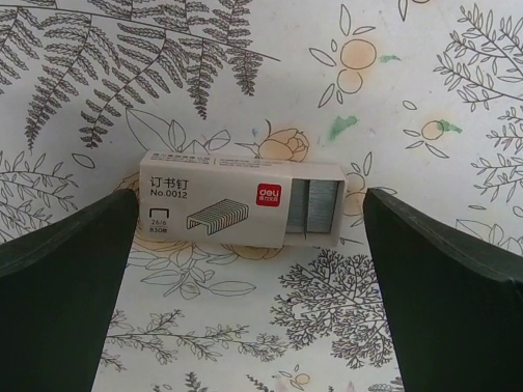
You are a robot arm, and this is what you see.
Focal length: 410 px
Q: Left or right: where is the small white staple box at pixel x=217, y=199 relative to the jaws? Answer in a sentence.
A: That's left.
